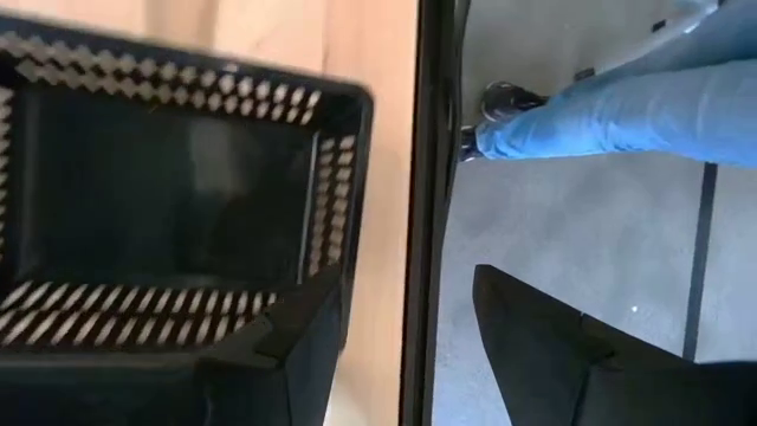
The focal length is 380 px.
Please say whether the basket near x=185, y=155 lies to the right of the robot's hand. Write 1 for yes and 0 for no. 0
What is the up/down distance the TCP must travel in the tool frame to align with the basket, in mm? up: 20 mm
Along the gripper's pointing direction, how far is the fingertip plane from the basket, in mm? 87 mm
